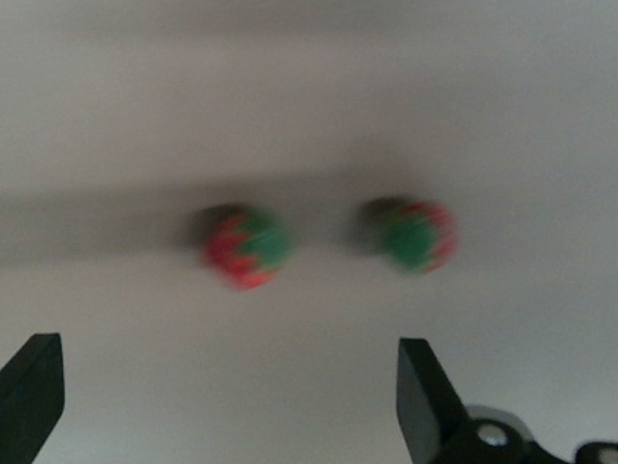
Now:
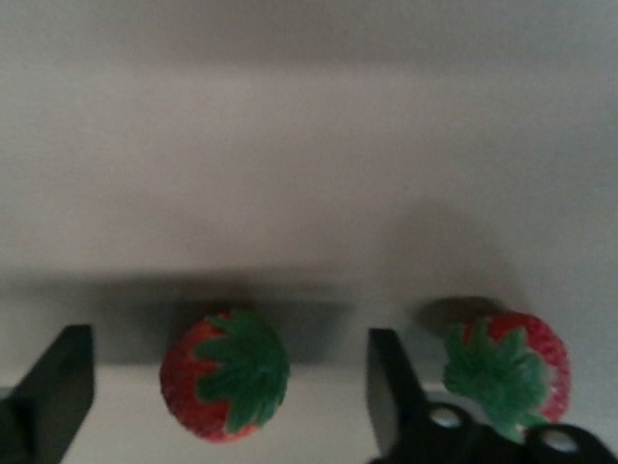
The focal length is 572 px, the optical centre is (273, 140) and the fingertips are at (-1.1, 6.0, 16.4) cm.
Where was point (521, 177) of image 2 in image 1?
[424, 112]
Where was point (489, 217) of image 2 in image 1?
[405, 138]
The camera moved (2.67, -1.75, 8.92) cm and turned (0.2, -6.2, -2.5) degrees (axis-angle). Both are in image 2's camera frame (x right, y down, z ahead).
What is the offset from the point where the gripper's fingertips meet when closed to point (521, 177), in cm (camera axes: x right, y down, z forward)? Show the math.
Match in image 1: (424, 112)
Lens distortion: small
With the camera's turn undone = (424, 112) rotated by (-0.2, 6.2, 2.5) degrees = (493, 121)
Disparity in y = 121 - 177 = -56 px
Pixels from centre = 121 - 140 = -19 px
Depth = (focal length * move down - pixels from centre * move ahead) / disparity = (572 * (-1.75) - (-19) * 8.92) / (-56) = (-1001 - (-169.48)) / (-56) = -831.52 / (-56) = 14.8 cm
Right of the camera = (x - centre x) * depth / focal length = (521 - 273) * 14.8 / 572 = 6.4 cm
Down from the camera = (y - centre y) * depth / focal length = (177 - 140) * 14.8 / 572 = 1.0 cm
From the fingertips = (right, down, depth) - fingertips = (6.4, 1.0, 14.8) - (-1.1, 6.0, 16.4) = (7.5, -5.0, -1.6) cm
Would closing now pinch that exact spot? no
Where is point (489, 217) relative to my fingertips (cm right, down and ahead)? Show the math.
Match in image 1: (405, 138)
Lens distortion: small
With the camera's turn undone = (405, 138) rotated by (-0.2, 6.2, 2.5) degrees = (472, 147)
Disparity in y = 147 - 217 = -70 px
Pixels from centre = 147 - 140 = 7 px
Depth = (focal length * move down - pixels from centre * move ahead) / disparity = (572 * (-1.75) - 7 * 8.92) / (-70) = (-1001 - 62.44) / (-70) = -1063.44 / (-70) = 15.2 cm
Right of the camera = (x - centre x) * depth / focal length = (489 - 273) * 15.2 / 572 = 5.7 cm
Down from the camera = (y - centre y) * depth / focal length = (217 - 140) * 15.2 / 572 = 2.0 cm
From the fingertips = (right, down, depth) - fingertips = (5.7, 2.0, 15.2) - (-1.1, 6.0, 16.4) = (6.8, -4.0, -1.2) cm
Would closing now pinch that exact spot? no
